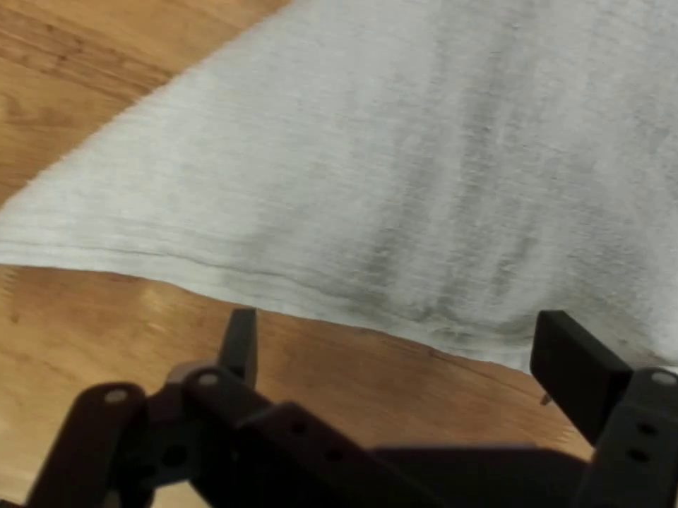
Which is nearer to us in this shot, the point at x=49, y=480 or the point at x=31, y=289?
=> The point at x=49, y=480.
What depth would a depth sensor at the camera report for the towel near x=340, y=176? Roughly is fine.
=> 217 millimetres.
